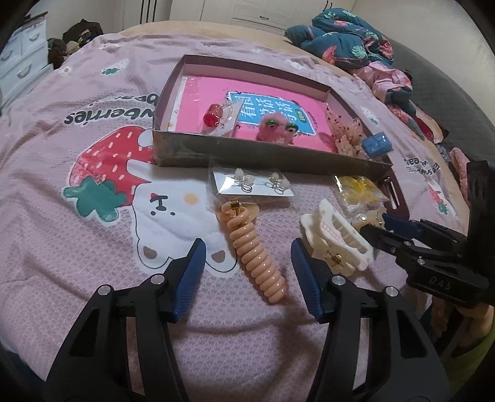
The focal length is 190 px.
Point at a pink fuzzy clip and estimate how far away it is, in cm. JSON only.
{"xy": [276, 127], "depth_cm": 18.8}
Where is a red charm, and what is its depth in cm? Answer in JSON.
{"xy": [214, 115], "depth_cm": 18.0}
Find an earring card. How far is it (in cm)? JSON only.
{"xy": [252, 183], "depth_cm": 15.1}
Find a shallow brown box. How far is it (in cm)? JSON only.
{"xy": [265, 155], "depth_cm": 16.3}
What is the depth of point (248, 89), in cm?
28.3
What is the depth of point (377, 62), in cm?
71.7
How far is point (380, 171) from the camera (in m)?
0.221
